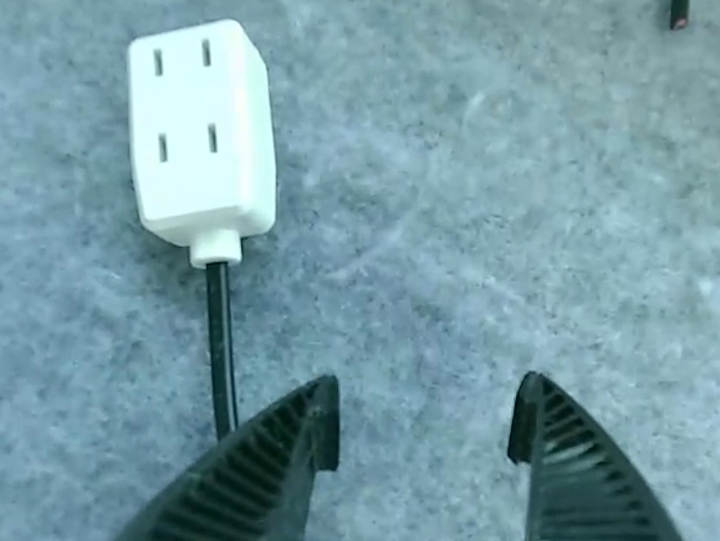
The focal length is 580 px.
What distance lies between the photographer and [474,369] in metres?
0.146

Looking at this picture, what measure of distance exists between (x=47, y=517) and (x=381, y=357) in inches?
3.34

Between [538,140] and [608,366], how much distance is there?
65mm

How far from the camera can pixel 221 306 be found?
141 millimetres

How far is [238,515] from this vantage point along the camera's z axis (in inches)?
3.38

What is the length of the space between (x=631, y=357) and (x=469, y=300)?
0.045m

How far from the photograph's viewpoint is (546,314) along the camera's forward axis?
15.0 centimetres

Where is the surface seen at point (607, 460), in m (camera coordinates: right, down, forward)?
(0.041, 0.032, 0.095)

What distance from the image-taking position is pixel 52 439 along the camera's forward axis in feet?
0.459

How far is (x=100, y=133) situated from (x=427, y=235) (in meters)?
0.091

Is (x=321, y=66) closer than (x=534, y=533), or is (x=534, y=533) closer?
(x=534, y=533)

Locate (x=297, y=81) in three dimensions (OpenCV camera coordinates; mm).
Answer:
(-17, -52, 164)

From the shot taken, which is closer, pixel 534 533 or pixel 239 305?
pixel 534 533

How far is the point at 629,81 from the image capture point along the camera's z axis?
6.64 inches

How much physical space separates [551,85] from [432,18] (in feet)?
0.130

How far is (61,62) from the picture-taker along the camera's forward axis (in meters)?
0.163

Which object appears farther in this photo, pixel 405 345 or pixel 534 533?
pixel 405 345

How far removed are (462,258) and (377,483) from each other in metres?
0.060

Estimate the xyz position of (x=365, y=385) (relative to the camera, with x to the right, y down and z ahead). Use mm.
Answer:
(1, 29, 144)

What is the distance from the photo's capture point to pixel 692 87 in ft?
0.555

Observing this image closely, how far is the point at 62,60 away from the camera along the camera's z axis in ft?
0.535
